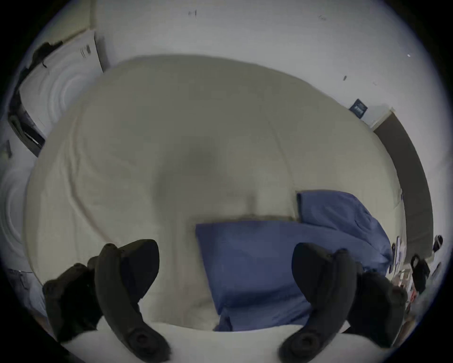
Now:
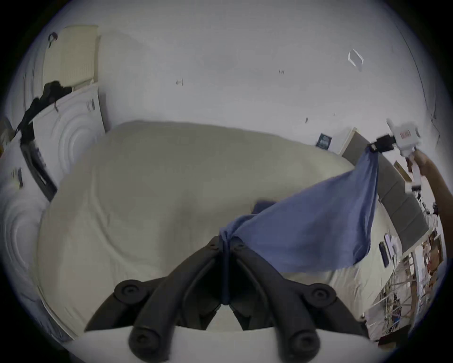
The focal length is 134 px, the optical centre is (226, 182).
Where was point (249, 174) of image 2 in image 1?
[277, 111]
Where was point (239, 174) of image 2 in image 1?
[263, 108]
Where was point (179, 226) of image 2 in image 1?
[158, 172]
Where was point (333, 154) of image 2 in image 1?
[365, 127]
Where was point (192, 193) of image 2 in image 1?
[189, 123]
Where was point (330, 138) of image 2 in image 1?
[365, 108]
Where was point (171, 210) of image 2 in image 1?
[153, 146]
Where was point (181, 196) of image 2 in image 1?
[171, 127]
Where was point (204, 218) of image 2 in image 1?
[201, 161]
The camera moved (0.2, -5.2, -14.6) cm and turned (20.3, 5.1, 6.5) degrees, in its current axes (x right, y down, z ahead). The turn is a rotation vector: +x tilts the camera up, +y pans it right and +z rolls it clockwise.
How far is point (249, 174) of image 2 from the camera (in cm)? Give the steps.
Same point in image 1: (277, 111)
Lens distortion: too large to triangulate
Depth by eye ≈ 52.6 cm
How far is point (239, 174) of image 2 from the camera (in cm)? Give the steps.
Same point in image 1: (263, 108)
Lens distortion: too large to triangulate
Depth by eye ≈ 51.2 cm
